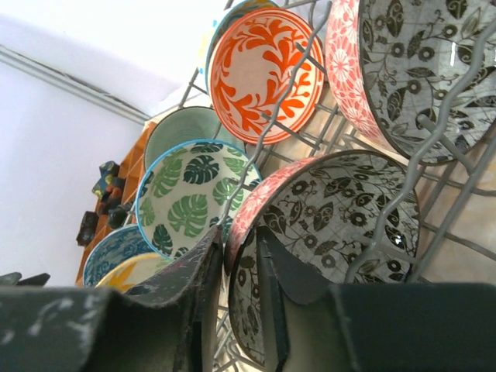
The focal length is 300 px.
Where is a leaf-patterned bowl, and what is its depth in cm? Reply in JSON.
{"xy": [184, 189], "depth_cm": 31.0}
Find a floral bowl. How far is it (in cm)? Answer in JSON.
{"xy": [256, 57], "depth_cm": 29.7}
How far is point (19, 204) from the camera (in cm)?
79.4
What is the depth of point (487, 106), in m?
0.17
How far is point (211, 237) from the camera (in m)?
0.12
